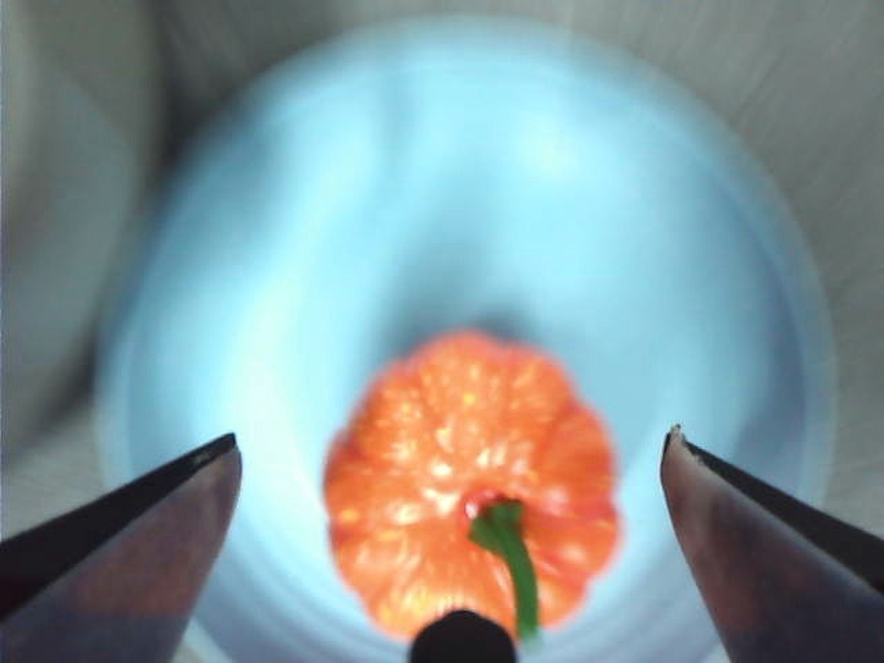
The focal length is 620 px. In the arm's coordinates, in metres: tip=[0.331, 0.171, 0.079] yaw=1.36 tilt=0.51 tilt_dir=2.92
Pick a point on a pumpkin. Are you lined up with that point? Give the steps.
Pumpkin: pixel (474, 482)
Going straight down, the gripper lands at: (451, 447)
Gap right in the image: about 0.005 m
Gap up in the image: about -0.008 m
Image right, in the arm's axes = (cos(yaw), sin(yaw)) = (cos(1.36), sin(1.36)) = (0.209, 0.978)
Image up, in the arm's axes = (-sin(yaw), cos(yaw)) = (-0.978, 0.209)
Move = gap right * image right + gap up * image up = 0.005 * (0.209, 0.978) + (-0.008) * (-0.978, 0.209) = (0.009, 0.003) m
Goal = tip + move = (0.331, 0.171) + (0.009, 0.003) = (0.340, 0.174) m
Length of the move = sqrt(0.009^2 + 0.003^2) = 0.009 m
Lined up (within 0.02 m)? 0.009 < 0.02, so yes
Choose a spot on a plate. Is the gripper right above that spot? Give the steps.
Plate: pixel (456, 209)
Going straight down, the gripper lands at: (451, 447)
Gap right in the image: about 0.000 m
Gap up in the image: about 0.075 m
Image right, in the arm's axes = (cos(yaw), sin(yaw)) = (cos(1.36), sin(1.36)) = (0.209, 0.978)
Image up, in the arm's axes = (-sin(yaw), cos(yaw)) = (-0.978, 0.209)
Move = gap right * image right + gap up * image up = 0.000 * (0.209, 0.978) + 0.075 * (-0.978, 0.209) = (-0.073, 0.016) m
Goal = tip + move = (0.331, 0.171) + (-0.073, 0.016) = (0.258, 0.187) m
Length of the move = sqrt((-0.073)^2 + 0.016^2) = 0.075 m
Lined up (within 0.02 m)? 0.075 >= 0.02, so no
